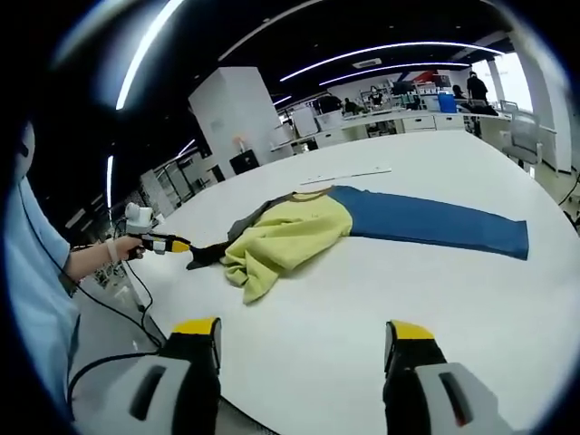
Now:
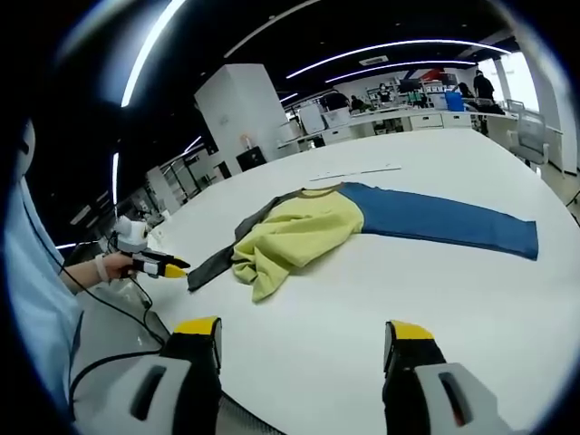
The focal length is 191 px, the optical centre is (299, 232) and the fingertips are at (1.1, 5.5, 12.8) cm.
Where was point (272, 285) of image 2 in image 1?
[262, 288]
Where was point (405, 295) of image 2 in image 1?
[394, 297]
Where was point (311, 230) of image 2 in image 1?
[300, 234]
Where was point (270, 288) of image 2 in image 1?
[261, 291]
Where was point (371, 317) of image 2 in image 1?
[360, 318]
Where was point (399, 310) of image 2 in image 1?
[392, 310]
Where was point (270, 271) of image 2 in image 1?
[260, 274]
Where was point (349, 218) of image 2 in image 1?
[338, 222]
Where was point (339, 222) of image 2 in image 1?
[328, 225]
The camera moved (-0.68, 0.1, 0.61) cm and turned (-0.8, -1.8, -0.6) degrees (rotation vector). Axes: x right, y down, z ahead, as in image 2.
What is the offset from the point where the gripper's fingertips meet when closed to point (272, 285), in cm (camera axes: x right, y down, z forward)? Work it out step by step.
In image 1: (262, 288)
Lens distortion: small
Corrected for the turn = (262, 288) rotated by (0.8, 1.8, 0.6) degrees = (268, 284)
Disparity in x = 268 − 272 = -4 px, too small to triangulate
Estimated depth ≈ 25.4 cm
Right of the camera ≈ -3.8 cm
Down from the camera ≈ 7.4 cm
From the fingertips = (right, down, depth) − fingertips = (-3.8, 7.4, 25.4) − (1.1, 5.5, 12.8) = (-4.9, 1.9, 12.6) cm
Is that point where the fingertips would close? no
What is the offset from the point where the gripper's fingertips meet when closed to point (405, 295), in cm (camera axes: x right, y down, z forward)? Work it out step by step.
In image 1: (394, 297)
Lens distortion: too large to triangulate
Estimated depth ≈ 16.4 cm
Right of the camera ≈ 10.7 cm
Down from the camera ≈ 6.4 cm
From the fingertips = (right, down, depth) − fingertips = (10.7, 6.4, 16.4) − (1.1, 5.5, 12.8) = (9.6, 0.9, 3.6) cm
Is that point where the fingertips would close? no
